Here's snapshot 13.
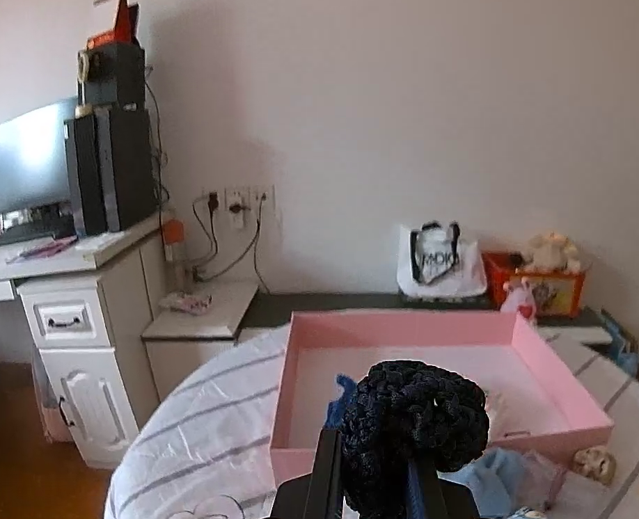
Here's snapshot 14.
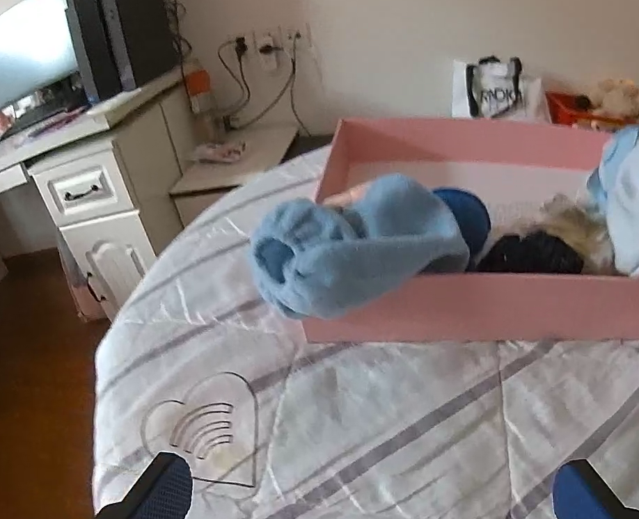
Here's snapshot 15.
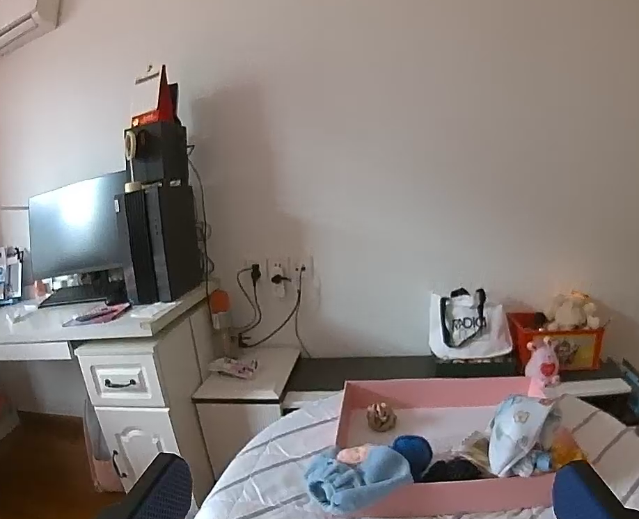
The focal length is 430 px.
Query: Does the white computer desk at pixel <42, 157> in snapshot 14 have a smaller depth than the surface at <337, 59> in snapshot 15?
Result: yes
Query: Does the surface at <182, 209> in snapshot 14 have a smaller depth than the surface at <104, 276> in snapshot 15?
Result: yes
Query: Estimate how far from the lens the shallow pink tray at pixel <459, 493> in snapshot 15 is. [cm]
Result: about 38.8 cm
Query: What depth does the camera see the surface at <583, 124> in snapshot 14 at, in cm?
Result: about 106.8 cm
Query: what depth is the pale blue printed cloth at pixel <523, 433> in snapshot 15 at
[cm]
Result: about 36.0 cm
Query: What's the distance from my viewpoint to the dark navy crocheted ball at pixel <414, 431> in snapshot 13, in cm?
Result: about 10.3 cm
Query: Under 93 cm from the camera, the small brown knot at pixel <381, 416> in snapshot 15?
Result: yes
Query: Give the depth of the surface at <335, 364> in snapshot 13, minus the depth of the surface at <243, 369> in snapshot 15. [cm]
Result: -97.4 cm
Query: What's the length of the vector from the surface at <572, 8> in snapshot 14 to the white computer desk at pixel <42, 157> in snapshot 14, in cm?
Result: about 161.8 cm
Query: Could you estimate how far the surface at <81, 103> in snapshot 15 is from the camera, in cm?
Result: about 170.2 cm
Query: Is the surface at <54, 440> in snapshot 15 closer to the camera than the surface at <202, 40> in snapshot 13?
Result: no
